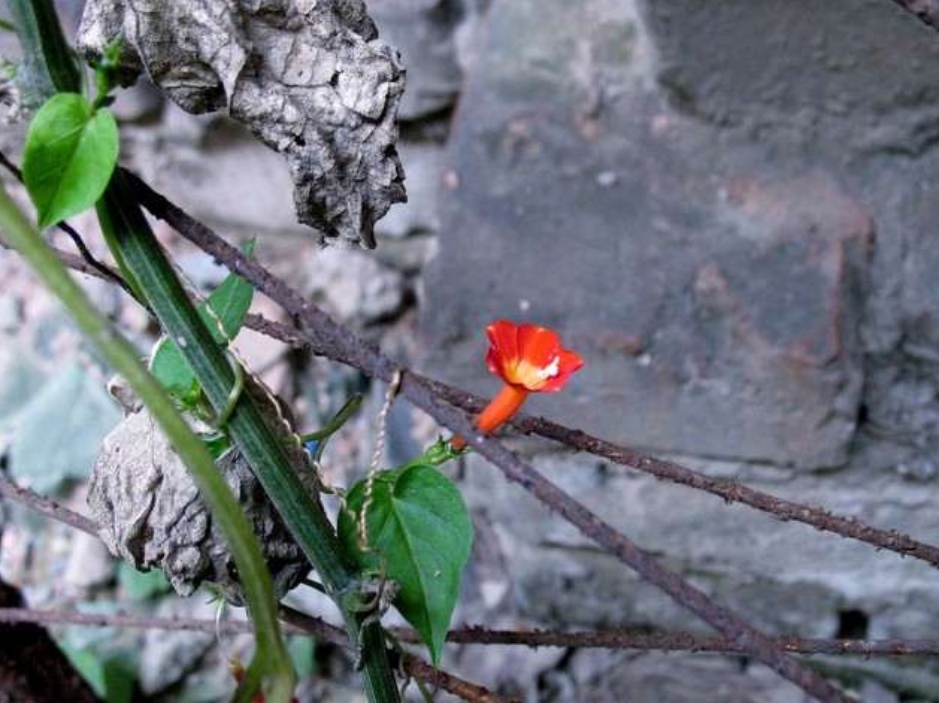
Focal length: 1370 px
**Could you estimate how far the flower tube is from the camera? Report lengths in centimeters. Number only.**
26.1

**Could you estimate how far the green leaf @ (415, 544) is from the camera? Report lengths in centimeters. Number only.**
24.9

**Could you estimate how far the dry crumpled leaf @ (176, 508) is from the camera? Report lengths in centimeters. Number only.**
23.8

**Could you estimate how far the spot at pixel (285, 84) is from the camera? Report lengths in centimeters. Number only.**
23.0

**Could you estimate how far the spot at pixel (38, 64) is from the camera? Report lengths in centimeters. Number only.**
20.4

